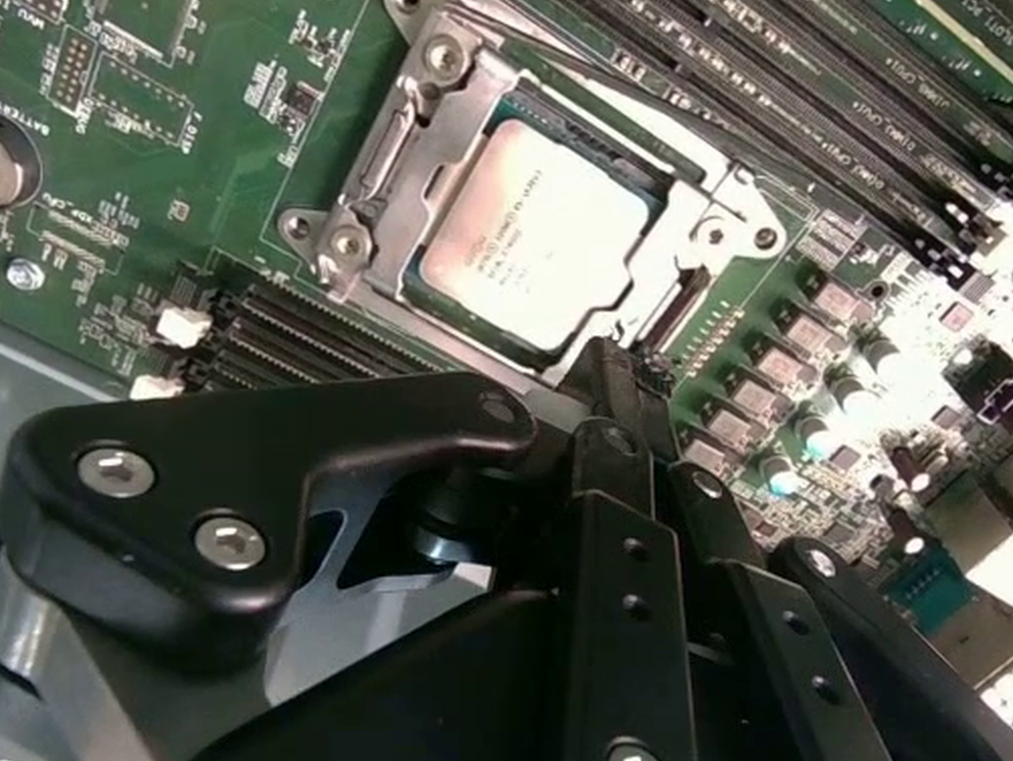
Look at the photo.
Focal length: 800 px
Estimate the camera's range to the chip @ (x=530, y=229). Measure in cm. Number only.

17.9

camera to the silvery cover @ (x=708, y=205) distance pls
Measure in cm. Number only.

17.8

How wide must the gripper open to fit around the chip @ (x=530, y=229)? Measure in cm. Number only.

4.3

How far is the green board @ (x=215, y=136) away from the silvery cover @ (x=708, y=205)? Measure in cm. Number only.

11.1

